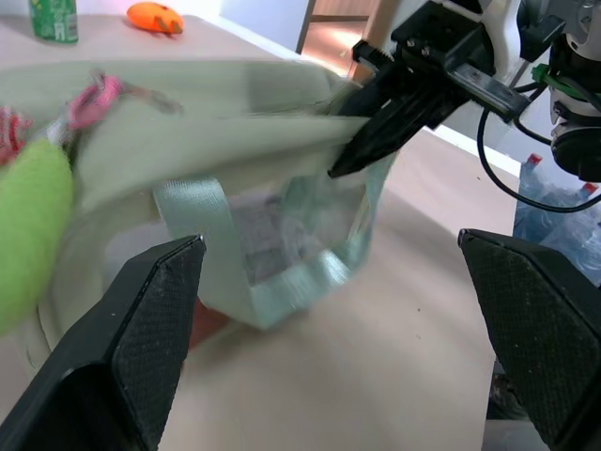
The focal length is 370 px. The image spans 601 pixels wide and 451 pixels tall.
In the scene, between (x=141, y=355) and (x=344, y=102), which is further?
(x=344, y=102)

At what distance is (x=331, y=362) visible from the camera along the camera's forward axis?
0.245 metres

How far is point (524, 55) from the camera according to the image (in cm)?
22.2

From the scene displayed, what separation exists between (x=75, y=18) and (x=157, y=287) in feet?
2.056

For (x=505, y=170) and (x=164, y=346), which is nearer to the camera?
(x=164, y=346)

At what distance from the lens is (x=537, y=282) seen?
0.070m

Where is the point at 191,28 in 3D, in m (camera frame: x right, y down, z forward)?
(-0.247, -0.417, 0.775)

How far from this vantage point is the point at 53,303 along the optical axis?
142 mm

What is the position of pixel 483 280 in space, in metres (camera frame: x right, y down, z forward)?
(0.044, 0.014, 0.092)

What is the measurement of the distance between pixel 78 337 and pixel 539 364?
0.083 meters

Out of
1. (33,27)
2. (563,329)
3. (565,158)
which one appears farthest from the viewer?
(33,27)

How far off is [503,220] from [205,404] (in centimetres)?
42.8

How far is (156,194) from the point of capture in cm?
14.2

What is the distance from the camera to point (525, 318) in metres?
0.074

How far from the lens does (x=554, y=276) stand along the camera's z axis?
0.068 metres

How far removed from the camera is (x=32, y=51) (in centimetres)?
48.8

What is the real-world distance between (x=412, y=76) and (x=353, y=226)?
10.0 centimetres

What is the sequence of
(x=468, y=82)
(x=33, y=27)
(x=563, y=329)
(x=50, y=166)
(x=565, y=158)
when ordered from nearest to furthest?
1. (x=563, y=329)
2. (x=50, y=166)
3. (x=468, y=82)
4. (x=565, y=158)
5. (x=33, y=27)

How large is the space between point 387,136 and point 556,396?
0.156 meters

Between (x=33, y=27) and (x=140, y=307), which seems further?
(x=33, y=27)

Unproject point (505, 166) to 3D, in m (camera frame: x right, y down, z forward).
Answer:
(0.346, -0.100, 0.640)

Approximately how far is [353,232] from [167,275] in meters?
0.188

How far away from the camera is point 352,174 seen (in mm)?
227
